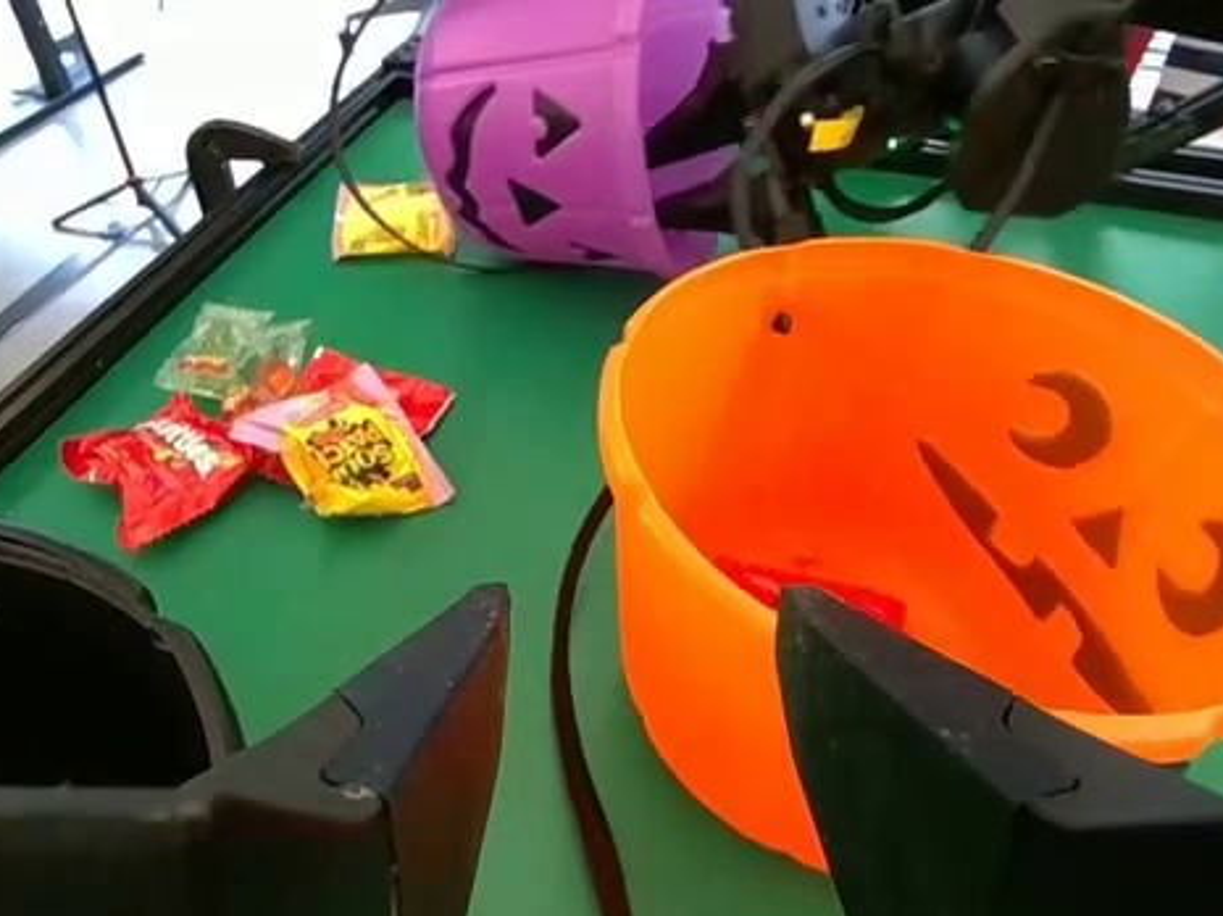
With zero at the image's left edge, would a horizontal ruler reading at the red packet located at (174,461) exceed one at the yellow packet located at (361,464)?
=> no
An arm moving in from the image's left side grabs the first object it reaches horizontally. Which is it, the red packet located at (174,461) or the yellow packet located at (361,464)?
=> the red packet
